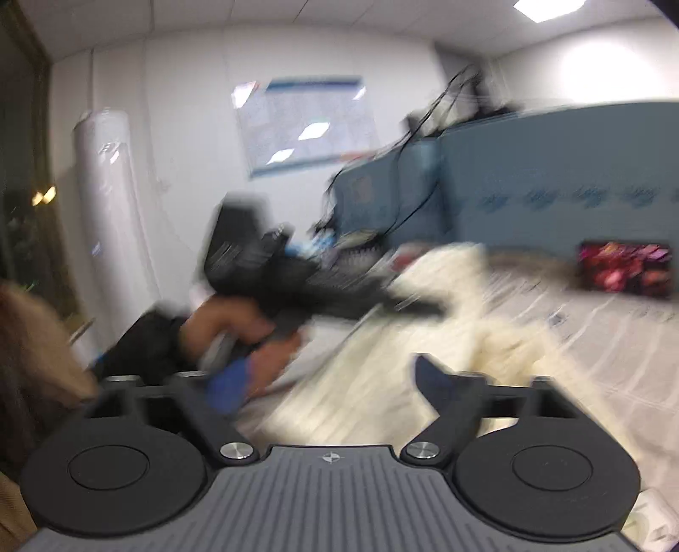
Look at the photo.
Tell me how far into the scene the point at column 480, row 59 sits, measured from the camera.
3157 mm
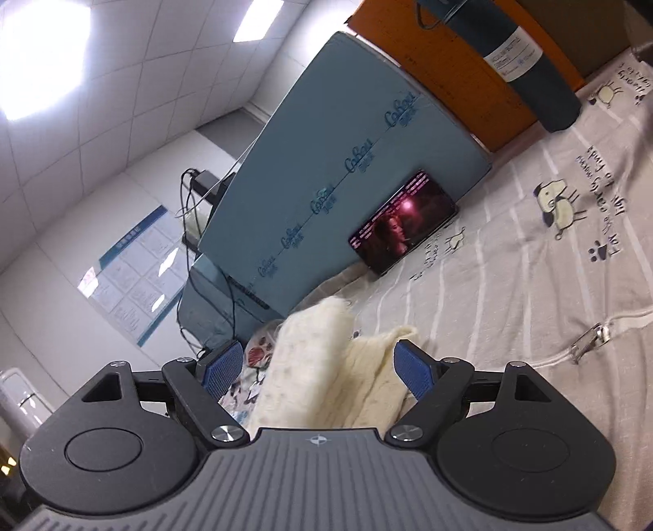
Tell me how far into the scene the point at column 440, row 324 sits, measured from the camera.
237 mm
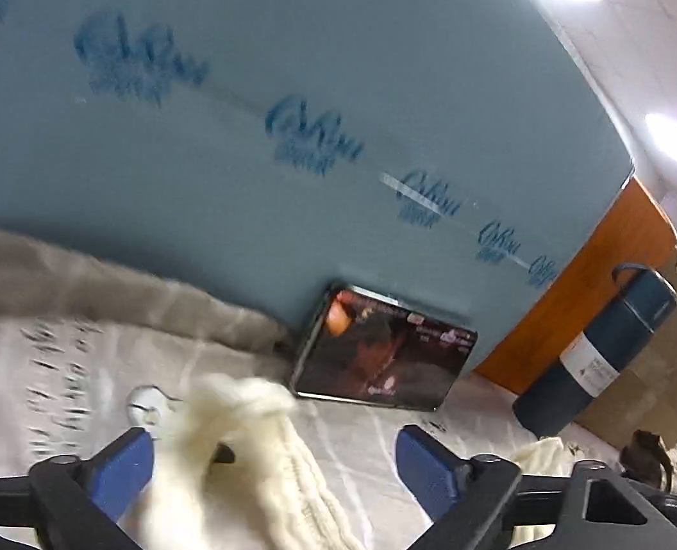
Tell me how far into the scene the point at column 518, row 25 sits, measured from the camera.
229 mm
